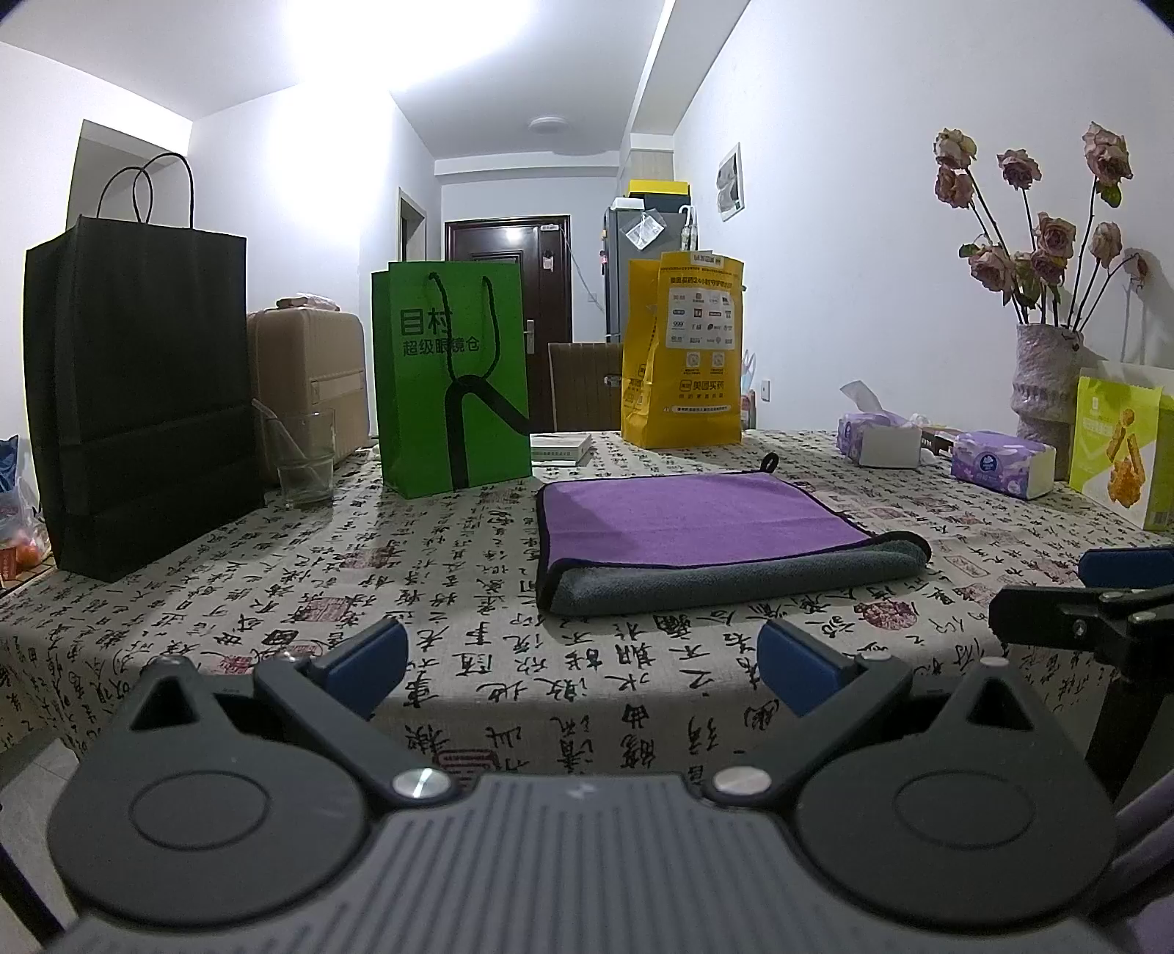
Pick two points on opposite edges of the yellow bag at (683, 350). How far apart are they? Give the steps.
True size ~ 18.9 cm
Edges: (625, 350), (740, 351)
Apparent size = sqrt((740 - 625)**2 + (351 - 350)**2) = 115 px
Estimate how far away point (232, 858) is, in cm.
3.8
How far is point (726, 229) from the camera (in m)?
2.597
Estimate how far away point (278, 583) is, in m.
0.375
